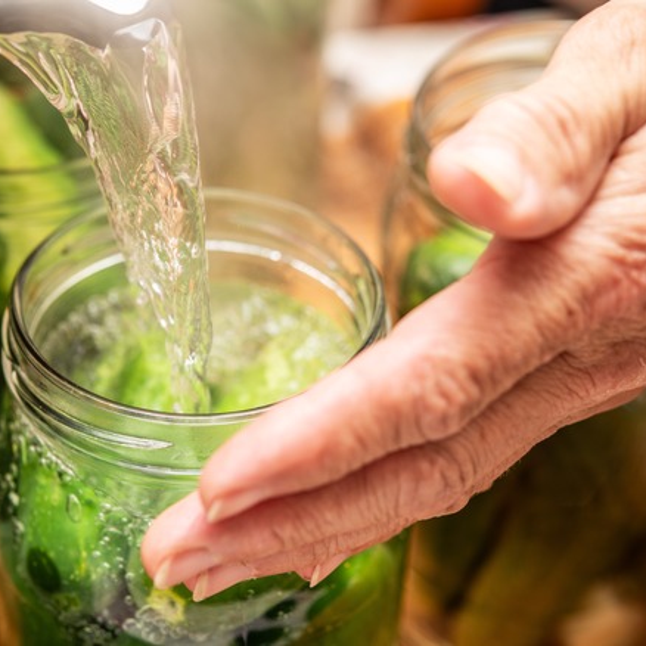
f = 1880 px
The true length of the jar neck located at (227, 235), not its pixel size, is 9 centimeters.
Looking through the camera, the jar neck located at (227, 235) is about 47 centimeters away.
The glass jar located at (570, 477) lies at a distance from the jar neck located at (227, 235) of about 11 centimeters.
